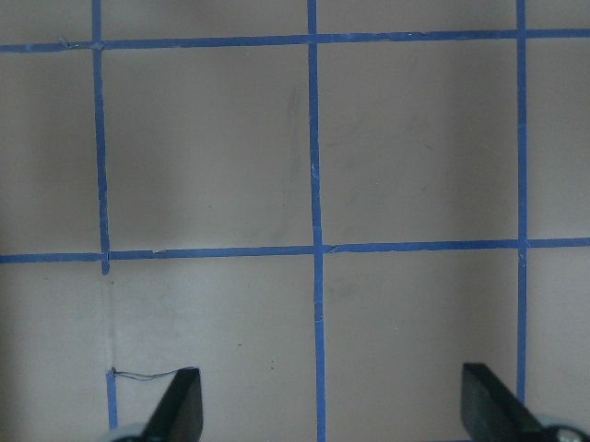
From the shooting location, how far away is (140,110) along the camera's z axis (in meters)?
0.485

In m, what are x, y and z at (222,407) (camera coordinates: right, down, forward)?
(-0.088, 0.222, 0.509)

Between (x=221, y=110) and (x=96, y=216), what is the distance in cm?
18.9

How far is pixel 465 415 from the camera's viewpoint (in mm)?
142

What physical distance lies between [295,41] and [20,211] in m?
0.369

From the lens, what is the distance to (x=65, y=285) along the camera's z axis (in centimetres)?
49.8

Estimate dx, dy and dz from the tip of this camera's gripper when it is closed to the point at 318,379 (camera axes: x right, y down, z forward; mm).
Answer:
(14, 131, 348)

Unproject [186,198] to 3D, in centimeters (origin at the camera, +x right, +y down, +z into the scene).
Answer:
(-12.7, -2.6, 49.2)

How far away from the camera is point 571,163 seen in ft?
1.623

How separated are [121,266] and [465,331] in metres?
0.410

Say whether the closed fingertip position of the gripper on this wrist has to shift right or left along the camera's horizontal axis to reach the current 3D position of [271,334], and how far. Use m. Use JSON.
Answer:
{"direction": "left", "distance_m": 0.042}

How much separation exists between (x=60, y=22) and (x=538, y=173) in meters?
0.570

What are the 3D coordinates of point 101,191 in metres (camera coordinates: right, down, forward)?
(-0.223, -0.033, 0.491)

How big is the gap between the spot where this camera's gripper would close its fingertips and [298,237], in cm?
33.9

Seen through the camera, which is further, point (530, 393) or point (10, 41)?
point (530, 393)

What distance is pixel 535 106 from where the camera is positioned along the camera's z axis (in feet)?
1.607

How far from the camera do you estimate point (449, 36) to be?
19.04 inches

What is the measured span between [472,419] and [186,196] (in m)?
0.410

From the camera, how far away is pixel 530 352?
1.667 feet

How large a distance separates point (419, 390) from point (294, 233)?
0.240m

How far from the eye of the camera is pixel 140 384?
0.506 meters

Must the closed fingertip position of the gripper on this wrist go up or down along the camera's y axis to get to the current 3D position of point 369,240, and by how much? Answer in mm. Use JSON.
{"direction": "up", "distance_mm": 35}

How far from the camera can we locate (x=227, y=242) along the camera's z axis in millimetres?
496
